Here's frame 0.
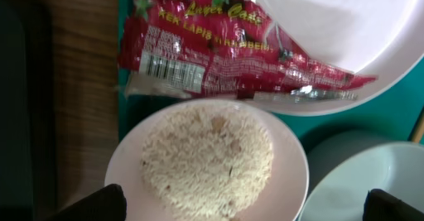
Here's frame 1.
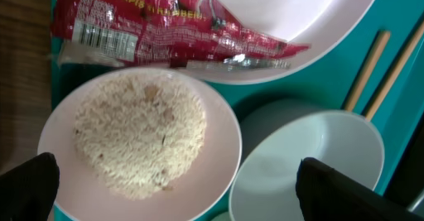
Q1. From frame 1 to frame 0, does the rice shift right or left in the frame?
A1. right

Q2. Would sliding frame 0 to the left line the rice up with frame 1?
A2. yes

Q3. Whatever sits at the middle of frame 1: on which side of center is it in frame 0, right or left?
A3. right

